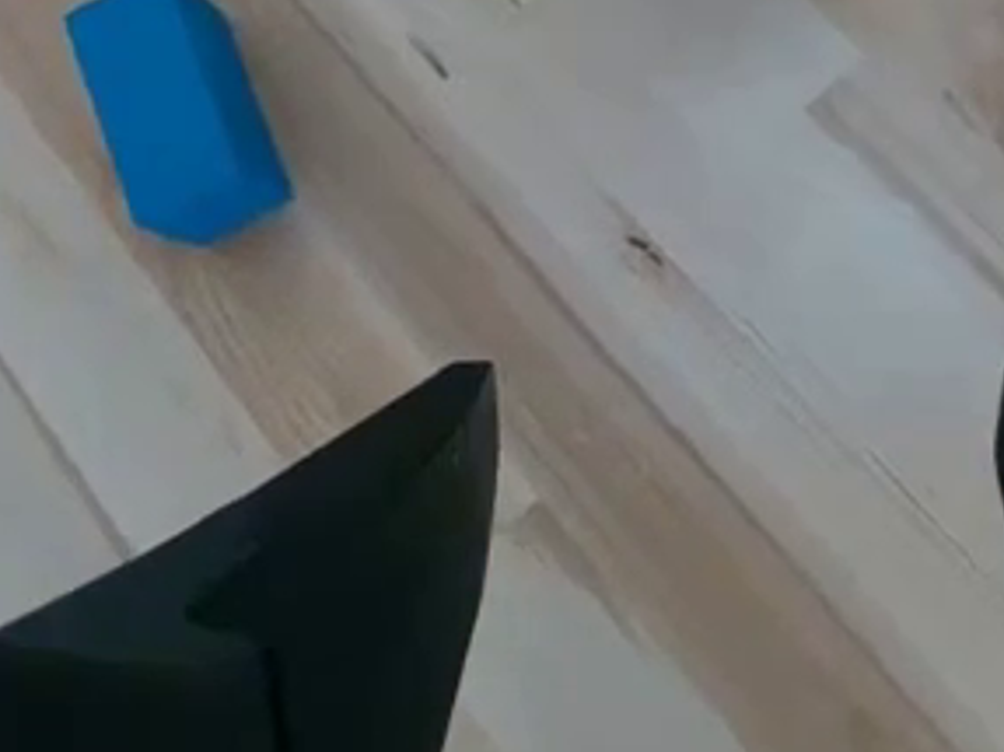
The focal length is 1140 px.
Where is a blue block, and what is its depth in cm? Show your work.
Location: (155, 43)
Edges: (106, 136), (246, 81)
Apparent size = √((246 - 106)² + (136 - 81)²) = 150 px
Real size ≈ 3.6 cm
Depth = focal length · real size / apparent size = 1140 · 3.6 / 150 = 27.4 cm
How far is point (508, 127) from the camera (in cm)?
29.3
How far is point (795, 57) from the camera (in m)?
0.287
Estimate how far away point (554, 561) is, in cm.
26.8
